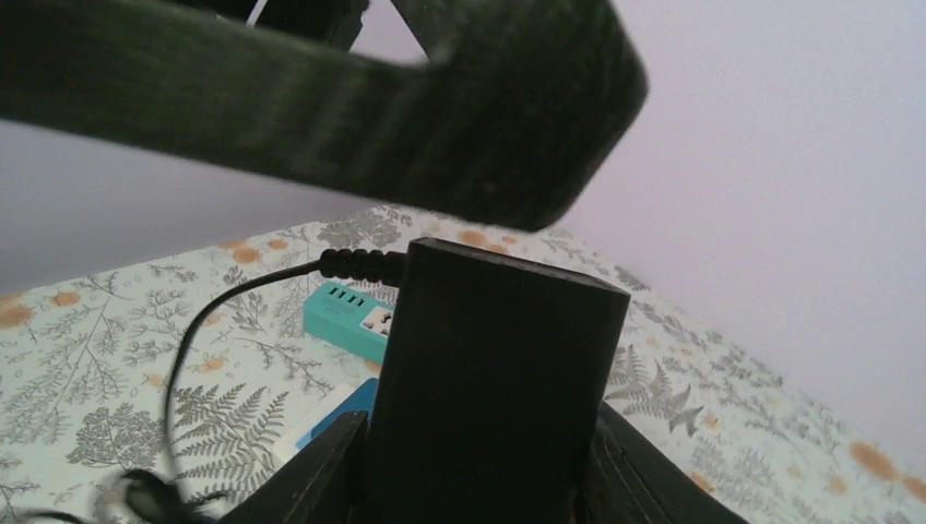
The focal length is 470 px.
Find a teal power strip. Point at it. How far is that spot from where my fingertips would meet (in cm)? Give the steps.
Where the fingertips would meet: at (474, 433), depth ≈ 9.5 cm
Teal power strip: at (345, 317), depth ≈ 44.4 cm
Ahead = object depth − fingertip depth = 44.4 − 9.5 = 34.9 cm
Right of the fingertips ≈ -11.5 cm
Down from the fingertips ≈ 1.4 cm
Straight-line distance = √(ahead² + right² + down²) = √(34.9² + (-11.5)² + 1.4²) = 36.8 cm
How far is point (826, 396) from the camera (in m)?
0.506
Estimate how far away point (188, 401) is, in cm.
37.9
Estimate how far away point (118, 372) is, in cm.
38.7
